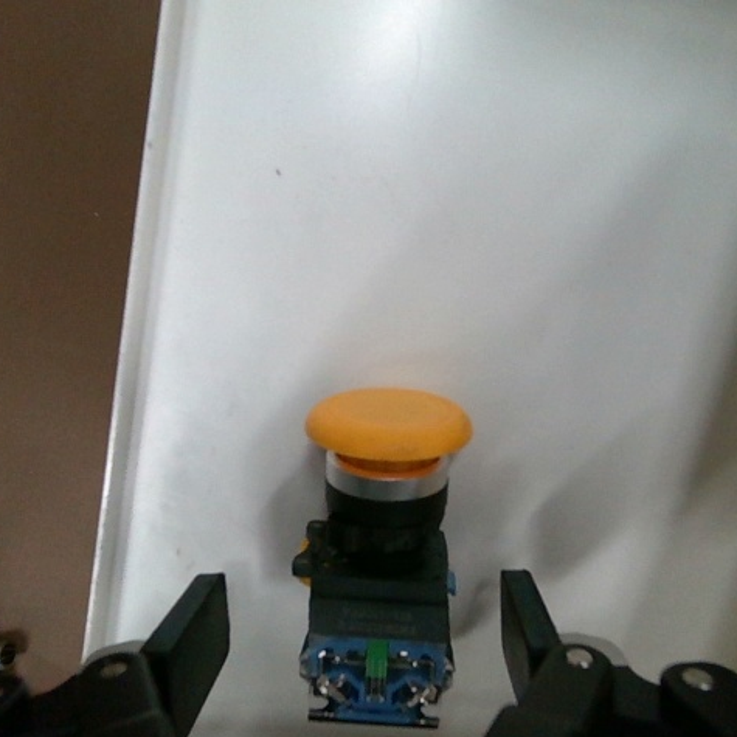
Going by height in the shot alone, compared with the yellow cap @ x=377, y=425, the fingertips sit lower.
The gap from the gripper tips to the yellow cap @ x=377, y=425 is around 2.3 inches.
